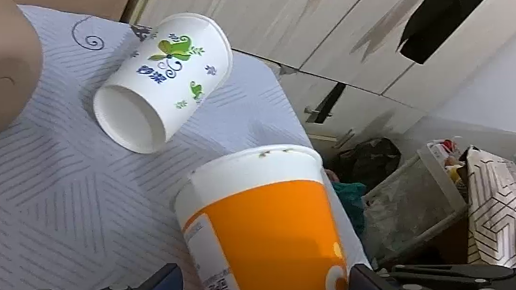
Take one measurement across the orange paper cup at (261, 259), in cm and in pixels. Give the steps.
Physical size ~ 6.6 cm
Endpoints: (198, 275), (340, 240)
Apparent size = sqrt((340 - 198)**2 + (275 - 240)**2) = 146 px
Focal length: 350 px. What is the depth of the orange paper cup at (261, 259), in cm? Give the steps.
Distance = focal length * physical size / apparent size = 350 * 6.6 / 146 = 15.8 cm
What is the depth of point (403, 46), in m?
0.67
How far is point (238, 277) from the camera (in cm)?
14.5
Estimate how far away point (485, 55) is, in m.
1.02
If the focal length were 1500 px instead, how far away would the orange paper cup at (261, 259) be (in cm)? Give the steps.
Distance = focal length * physical size / apparent size = 1500 * 6.6 / 146 = 67.8 cm
